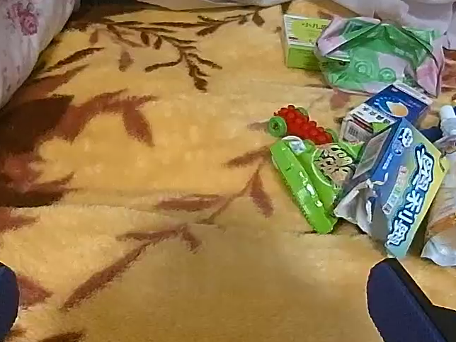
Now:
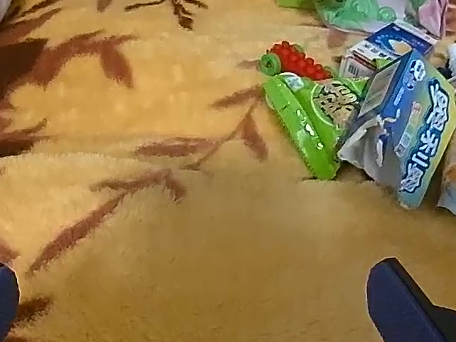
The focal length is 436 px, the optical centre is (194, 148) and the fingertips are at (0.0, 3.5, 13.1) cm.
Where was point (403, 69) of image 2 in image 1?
[393, 136]
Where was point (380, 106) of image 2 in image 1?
[371, 170]
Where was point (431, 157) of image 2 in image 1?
[416, 214]
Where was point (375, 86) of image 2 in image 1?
[369, 150]
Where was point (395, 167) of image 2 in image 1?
[383, 223]
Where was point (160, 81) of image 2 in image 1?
[178, 140]
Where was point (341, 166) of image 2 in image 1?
[338, 222]
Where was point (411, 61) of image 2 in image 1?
[400, 129]
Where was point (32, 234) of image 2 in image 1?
[65, 275]
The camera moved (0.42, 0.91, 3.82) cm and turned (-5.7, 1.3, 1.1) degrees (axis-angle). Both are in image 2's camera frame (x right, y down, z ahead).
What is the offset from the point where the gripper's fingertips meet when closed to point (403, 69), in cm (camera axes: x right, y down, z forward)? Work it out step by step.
Match in image 1: (393, 136)
Lens distortion: too large to triangulate
Depth by eye: about 23.5 cm
Right of the camera: about 12.5 cm
Down from the camera: about -4.7 cm
Offset = (right, down, depth) - fingertips = (12.5, -4.7, 23.5) - (0.0, 3.5, 13.1) = (12.5, -8.2, 10.4) cm
Between the fingers? no
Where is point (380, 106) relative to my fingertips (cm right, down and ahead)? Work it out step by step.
Match in image 1: (371, 170)
Lens distortion: large, but it mostly cancels out here
Corrected for the turn = (371, 170) rotated by (5.7, -1.3, -1.1) degrees = (360, 123)
Shift in x = 360 - 380 = -20 px
Pixels from centre = 360 - 194 = 166 px
Depth = (focal length * move right - pixels from centre * move ahead) / shift = (436 * 0.42 - 166 * 3.82) / (-20) = (183.12 - 634.12) / (-20) = -451 / (-20) = 22.6 cm
Right of the camera: about 10.4 cm
Down from the camera: about -2.3 cm
Offset = (right, down, depth) - fingertips = (10.4, -2.3, 22.6) - (0.0, 3.5, 13.1) = (10.4, -5.8, 9.5) cm
Between the fingers? no
